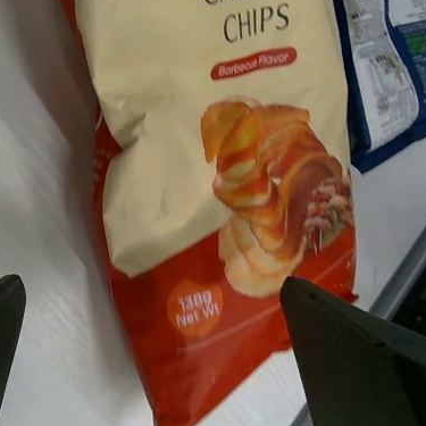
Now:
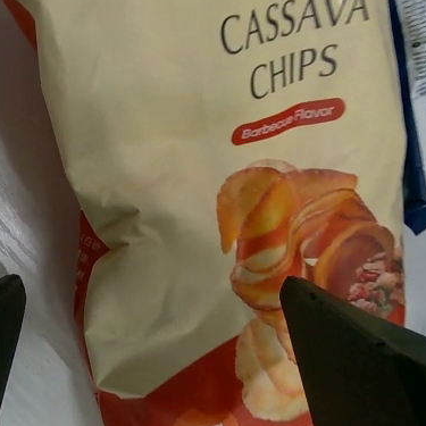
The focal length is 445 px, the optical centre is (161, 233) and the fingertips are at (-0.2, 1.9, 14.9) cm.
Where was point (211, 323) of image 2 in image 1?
[199, 218]
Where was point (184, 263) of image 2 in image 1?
[178, 168]
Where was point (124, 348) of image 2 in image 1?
[133, 231]
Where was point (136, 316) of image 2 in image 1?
[142, 207]
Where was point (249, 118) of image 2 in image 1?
[224, 58]
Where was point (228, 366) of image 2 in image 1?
[213, 250]
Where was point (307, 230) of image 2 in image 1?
[271, 154]
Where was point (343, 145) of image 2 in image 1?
[297, 86]
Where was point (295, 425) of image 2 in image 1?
[267, 302]
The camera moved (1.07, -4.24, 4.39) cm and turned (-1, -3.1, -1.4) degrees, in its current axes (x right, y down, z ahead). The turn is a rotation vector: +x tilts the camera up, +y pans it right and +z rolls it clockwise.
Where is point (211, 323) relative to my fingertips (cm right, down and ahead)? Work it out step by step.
Same point in image 1: (199, 218)
Lens distortion: small
Corrected for the turn = (199, 218) rotated by (1, 3.1, 1.4) degrees = (224, 211)
Parallax in y = 211 - 323 = -112 px
Pixels from centre = 211 - 233 = -22 px
Depth = (focal length * move down - pixels from centre * move ahead) / parallax = (445 * (-4.24) - (-22) * 4.39) / (-112) = (-1886.8 - (-96.58)) / (-112) = -1790.22 / (-112) = 16.0 cm
Right of the camera = (x - centre x) * depth / focal length = (211 - 161) * 16.0 / 445 = 1.8 cm
Down from the camera = (y - centre y) * depth / focal length = (323 - 233) * 16.0 / 445 = 3.2 cm
Offset = (right, down, depth) - fingertips = (1.8, 3.2, 16.0) - (-0.2, 1.9, 14.9) = (2.0, 1.3, 1.1) cm
Between the fingers? maybe
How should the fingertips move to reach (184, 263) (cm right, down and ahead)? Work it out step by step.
Same point in image 1: (178, 168)
Lens distortion: small
Corrected for the turn = (178, 168) rotated by (1, 3.1, 1.4) degrees = (204, 161)
Parallax in y = 161 - 263 = -102 px
Pixels from centre = 161 - 233 = -72 px
Depth = (focal length * move down - pixels from centre * move ahead) / parallax = (445 * (-4.24) - (-72) * 4.39) / (-102) = (-1886.8 - (-316.08)) / (-102) = -1570.72 / (-102) = 15.4 cm
Right of the camera = (x - centre x) * depth / focal length = (184 - 161) * 15.4 / 445 = 0.8 cm
Down from the camera = (y - centre y) * depth / focal length = (263 - 233) * 15.4 / 445 = 1.0 cm
Offset = (right, down, depth) - fingertips = (0.8, 1.0, 15.4) - (-0.2, 1.9, 14.9) = (1.0, -0.9, 0.5) cm
Between the fingers? maybe
